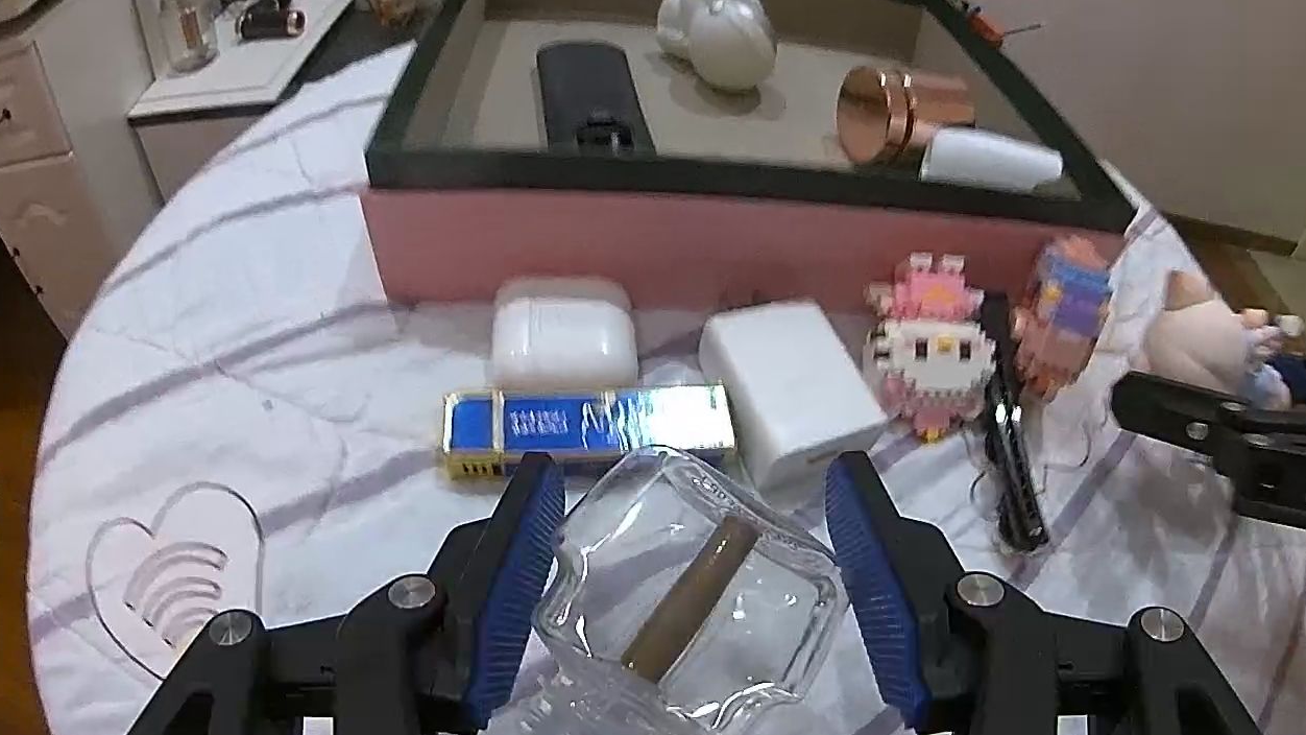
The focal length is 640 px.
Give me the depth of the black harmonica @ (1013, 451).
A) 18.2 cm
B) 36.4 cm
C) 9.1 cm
A
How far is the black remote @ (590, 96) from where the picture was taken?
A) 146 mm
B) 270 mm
B
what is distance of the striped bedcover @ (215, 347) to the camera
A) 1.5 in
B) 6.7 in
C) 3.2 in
B
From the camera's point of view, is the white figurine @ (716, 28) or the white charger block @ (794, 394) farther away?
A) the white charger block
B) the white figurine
B
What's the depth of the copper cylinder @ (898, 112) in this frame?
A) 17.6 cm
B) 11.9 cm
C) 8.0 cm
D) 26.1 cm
D
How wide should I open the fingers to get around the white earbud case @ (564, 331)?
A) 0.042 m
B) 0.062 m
A
